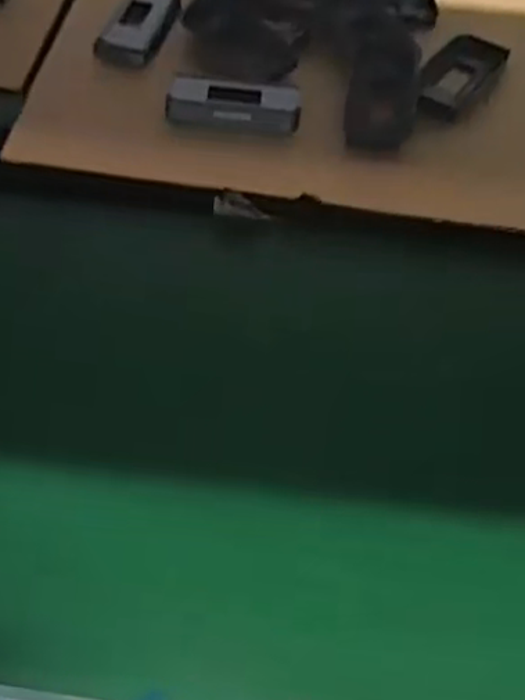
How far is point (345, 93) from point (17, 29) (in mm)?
218

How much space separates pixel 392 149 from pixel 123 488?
0.243m

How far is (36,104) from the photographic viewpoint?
0.467 metres

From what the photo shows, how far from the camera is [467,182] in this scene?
461mm

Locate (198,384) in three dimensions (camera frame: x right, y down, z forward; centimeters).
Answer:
(-4.7, 2.6, 59.8)

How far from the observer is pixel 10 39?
53.3 centimetres

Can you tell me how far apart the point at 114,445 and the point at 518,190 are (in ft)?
1.000

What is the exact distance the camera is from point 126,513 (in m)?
0.367

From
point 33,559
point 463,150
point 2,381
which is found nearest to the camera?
point 33,559

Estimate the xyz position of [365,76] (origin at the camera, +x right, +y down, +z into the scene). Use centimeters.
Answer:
(5.8, -15.5, 49.2)

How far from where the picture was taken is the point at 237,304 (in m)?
0.610

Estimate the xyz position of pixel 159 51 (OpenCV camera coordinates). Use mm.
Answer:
(-62, -177, 507)

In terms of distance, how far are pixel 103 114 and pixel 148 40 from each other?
63 millimetres

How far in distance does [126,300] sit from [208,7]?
0.625ft

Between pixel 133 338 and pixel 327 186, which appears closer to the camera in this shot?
pixel 327 186

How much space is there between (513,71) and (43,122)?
11.01 inches

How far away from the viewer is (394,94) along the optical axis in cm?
48.5

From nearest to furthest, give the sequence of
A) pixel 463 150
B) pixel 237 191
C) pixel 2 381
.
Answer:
pixel 237 191 < pixel 463 150 < pixel 2 381

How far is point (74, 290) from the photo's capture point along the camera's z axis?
1.794 ft

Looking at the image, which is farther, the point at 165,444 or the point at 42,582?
the point at 165,444

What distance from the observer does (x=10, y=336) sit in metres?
0.525

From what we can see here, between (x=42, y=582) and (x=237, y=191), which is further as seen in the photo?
(x=237, y=191)

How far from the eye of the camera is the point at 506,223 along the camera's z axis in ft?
1.462
